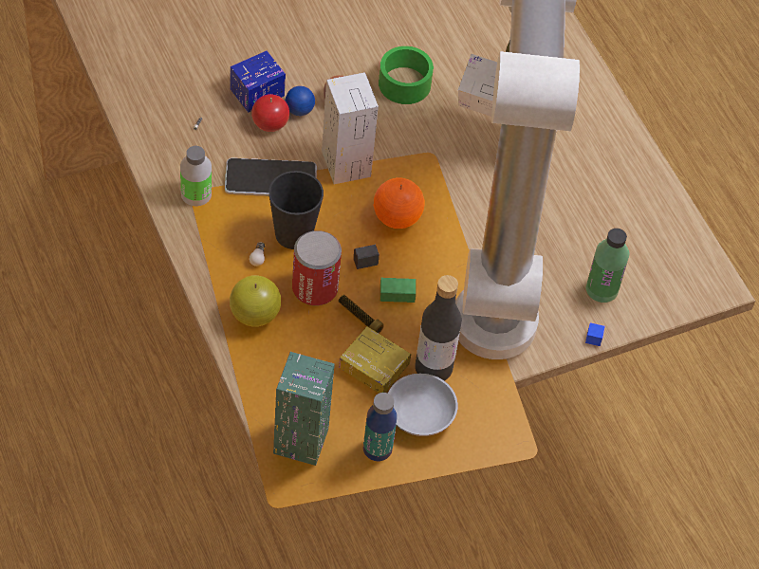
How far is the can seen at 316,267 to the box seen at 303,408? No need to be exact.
0.3 m
